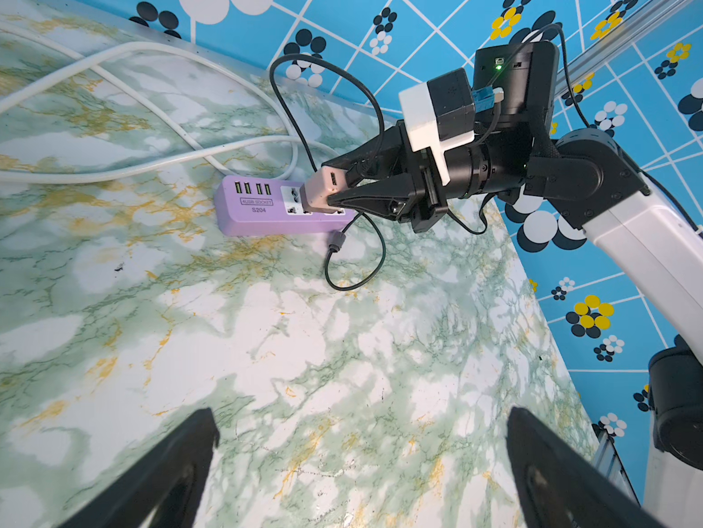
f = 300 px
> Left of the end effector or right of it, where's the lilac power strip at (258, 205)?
Left!
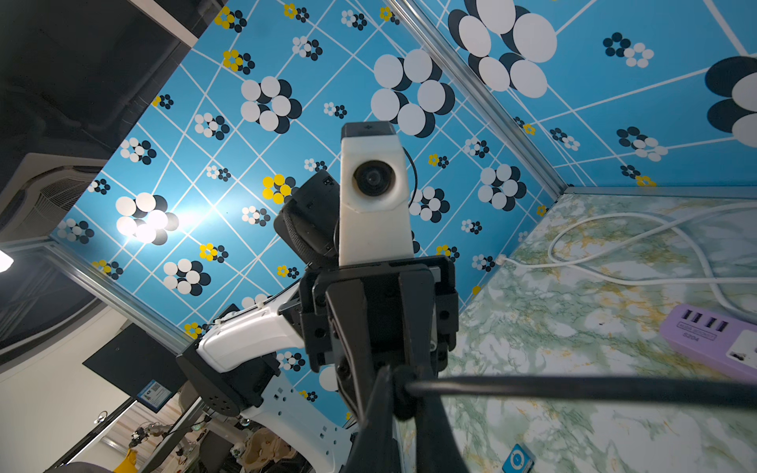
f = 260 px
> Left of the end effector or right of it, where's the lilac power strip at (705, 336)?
Right!
